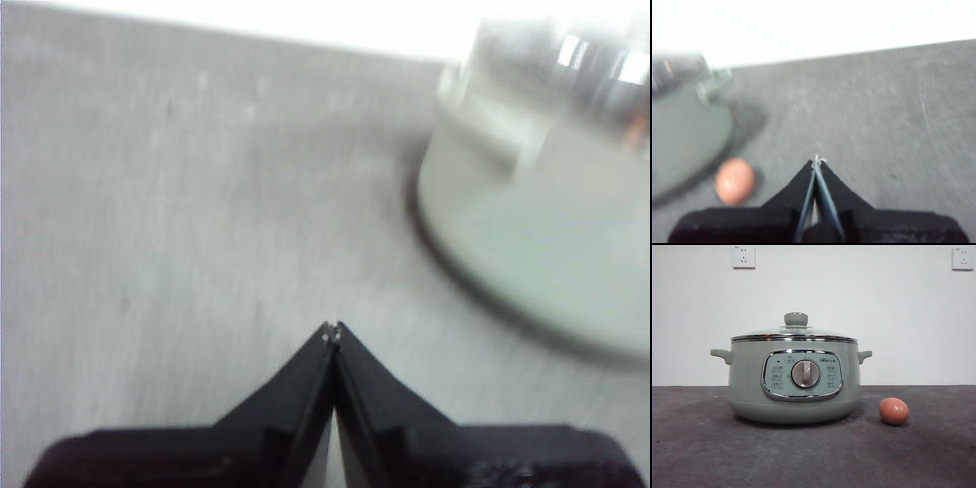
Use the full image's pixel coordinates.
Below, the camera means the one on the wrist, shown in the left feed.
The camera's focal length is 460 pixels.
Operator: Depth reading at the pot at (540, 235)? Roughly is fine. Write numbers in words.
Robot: Two hundred fifty-two millimetres.
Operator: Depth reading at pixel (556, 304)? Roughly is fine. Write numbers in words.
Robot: Two hundred sixty-one millimetres.
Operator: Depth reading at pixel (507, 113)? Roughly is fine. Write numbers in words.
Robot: Two hundred fifty millimetres.
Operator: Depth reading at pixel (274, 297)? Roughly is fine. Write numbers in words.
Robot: Two hundred eighty millimetres.
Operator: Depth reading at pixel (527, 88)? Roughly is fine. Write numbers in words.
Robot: Two hundred forty-two millimetres.
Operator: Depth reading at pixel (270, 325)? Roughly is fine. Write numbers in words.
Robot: Two hundred sixty-three millimetres.
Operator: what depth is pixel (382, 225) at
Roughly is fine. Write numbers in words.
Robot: Three hundred fifty-nine millimetres.
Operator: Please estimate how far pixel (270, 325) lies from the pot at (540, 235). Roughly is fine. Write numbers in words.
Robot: One hundred fifty-seven millimetres.
